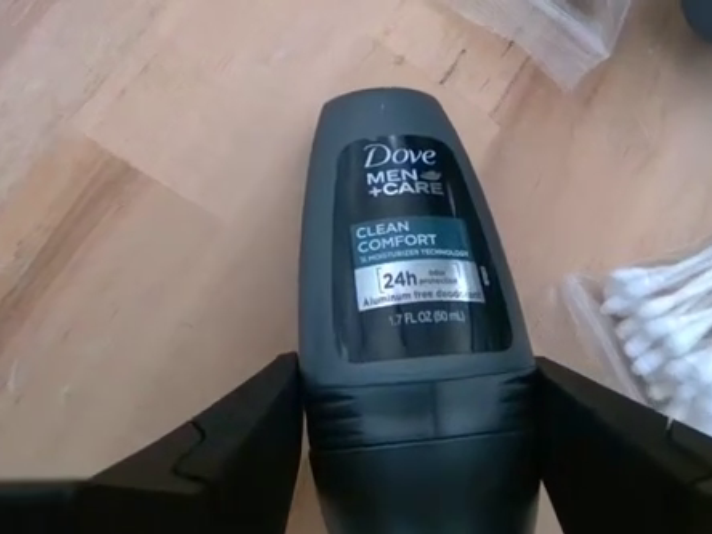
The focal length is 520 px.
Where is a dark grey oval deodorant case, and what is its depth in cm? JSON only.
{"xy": [414, 342], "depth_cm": 9.0}
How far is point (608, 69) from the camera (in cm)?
15.1
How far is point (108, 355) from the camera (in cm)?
12.1
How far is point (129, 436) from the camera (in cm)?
11.9
